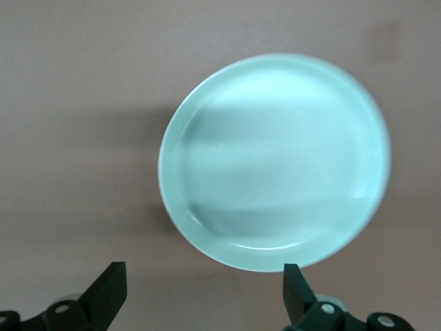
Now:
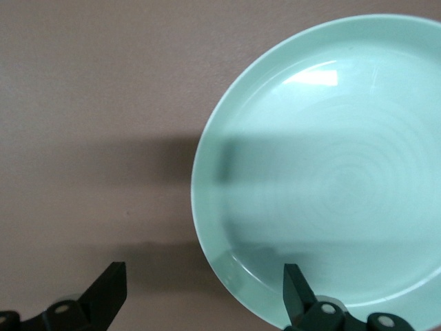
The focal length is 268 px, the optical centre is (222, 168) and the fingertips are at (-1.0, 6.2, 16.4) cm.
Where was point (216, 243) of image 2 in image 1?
[175, 197]
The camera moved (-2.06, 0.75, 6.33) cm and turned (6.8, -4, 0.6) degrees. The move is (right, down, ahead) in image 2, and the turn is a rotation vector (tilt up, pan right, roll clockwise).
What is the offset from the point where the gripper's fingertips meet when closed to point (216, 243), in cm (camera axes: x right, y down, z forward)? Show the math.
Match in image 1: (175, 197)
Lens distortion: small
Without the rotation = (175, 197) rotated by (-6.8, 4, -0.6) degrees = (194, 230)
Parallax in x = 194 - 216 = -22 px
Pixels from centre = 194 - 222 = -28 px
Depth = (focal length × move right - pixels from centre × move ahead) / parallax = (268 × (-2.06) - (-28) × 6.33) / (-22) = (-552.08 - (-177.24)) / (-22) = -374.84 / (-22) = 17.0 cm
Right of the camera = (x - centre x) × depth / focal length = (216 - 222) × 17.0 / 268 = -0.4 cm
Down from the camera = (y - centre y) × depth / focal length = (243 - 168) × 17.0 / 268 = 4.8 cm
Offset = (right, down, depth) - fingertips = (-0.4, 4.8, 17.0) - (-1.0, 6.2, 16.4) = (0.6, -1.4, 0.6) cm
If I closed now, would that point be between the fingertips? maybe
